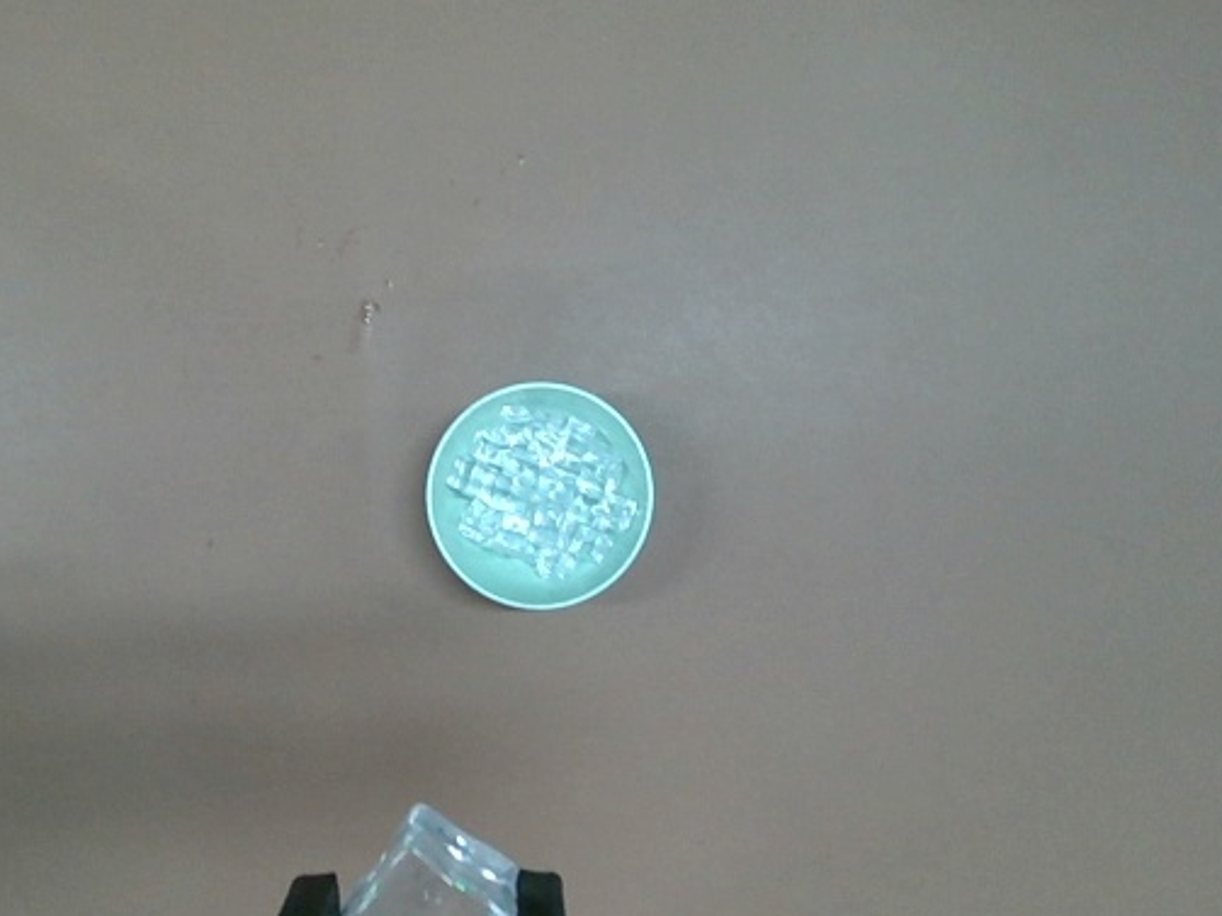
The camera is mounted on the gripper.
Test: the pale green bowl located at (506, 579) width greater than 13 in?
No
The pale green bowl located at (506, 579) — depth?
About 587 mm
